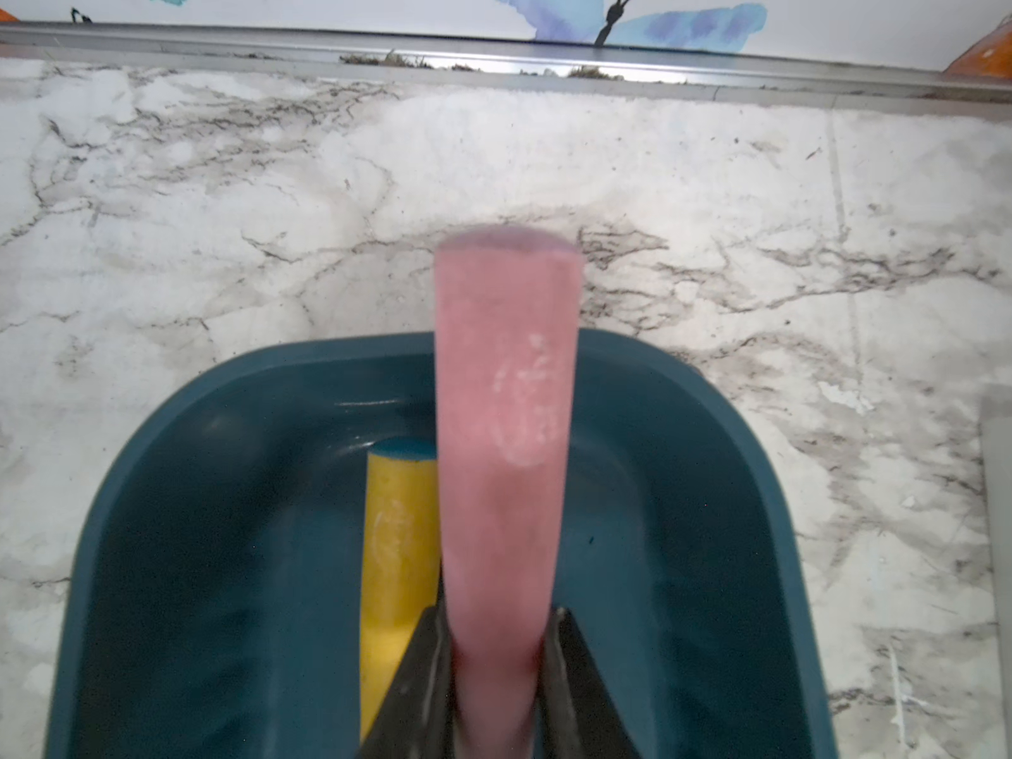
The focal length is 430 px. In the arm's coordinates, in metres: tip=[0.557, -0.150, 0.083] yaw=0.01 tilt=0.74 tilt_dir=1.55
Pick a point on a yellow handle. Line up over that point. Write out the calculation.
Yellow handle: at (397, 538)
Spot straight below the gripper: (491, 627)
Gap right in the image ≈ -0.027 m
Gap up in the image ≈ 0.017 m
Image right, in the arm's axes = (cos(yaw), sin(yaw)) = (cos(0.01), sin(0.01)) = (1.000, 0.010)
Image up, in the arm's axes = (-sin(yaw), cos(yaw)) = (-0.010, 1.000)
Move = gap right × image right + gap up × image up = -0.027 × (1.000, 0.010) + 0.017 × (-0.010, 1.000) = (-0.027, 0.017) m
New position = tip + move = (0.557, -0.150) + (-0.027, 0.017) = (0.530, -0.133) m
Distance to move = √((-0.027)² + 0.017²) = 0.032 m
Lined up to begin with (within 0.02 m)? 0.032 ≥ 0.02, so no
